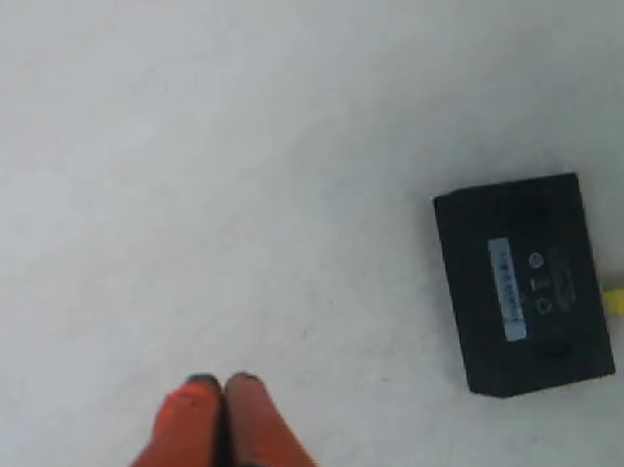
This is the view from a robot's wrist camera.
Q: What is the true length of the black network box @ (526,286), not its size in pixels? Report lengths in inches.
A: Approximately 3.2 in.
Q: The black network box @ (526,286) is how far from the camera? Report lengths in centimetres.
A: Approximately 24.8 cm.
